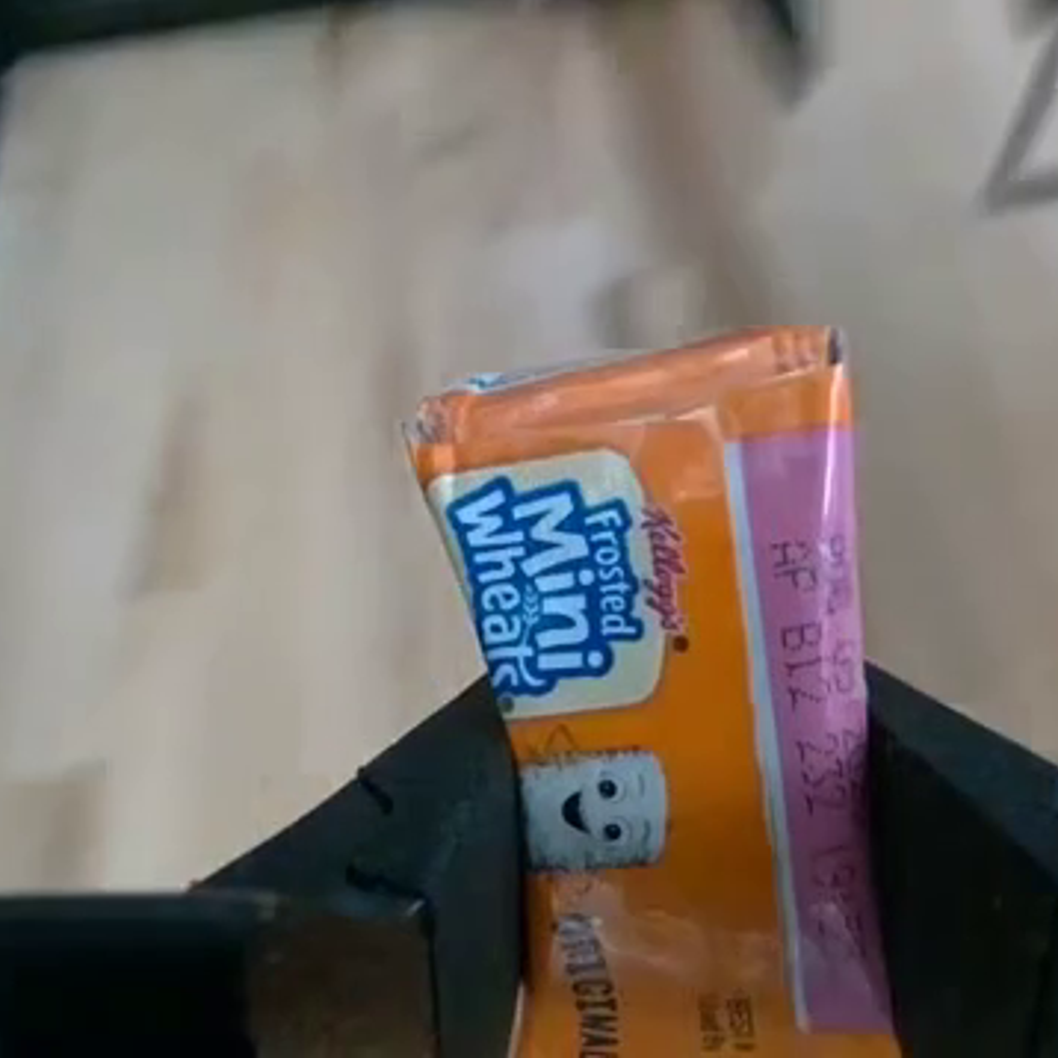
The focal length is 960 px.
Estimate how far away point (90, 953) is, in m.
0.035
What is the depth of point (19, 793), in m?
0.378
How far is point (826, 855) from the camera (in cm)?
8.3
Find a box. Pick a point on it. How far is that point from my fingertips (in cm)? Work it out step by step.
Where the fingertips would meet: pixel (691, 690), depth ≈ 10.9 cm
Box: pixel (654, 704), depth ≈ 8.2 cm
Ahead = object depth - fingertip depth = 8.2 - 10.9 = -2.7 cm
Right of the fingertips ≈ -0.6 cm
Down from the fingertips ≈ -0.3 cm
Distance = √(ahead² + right² + down²) = √((-2.7)² + (-0.6)² + (-0.3)²) = 2.8 cm
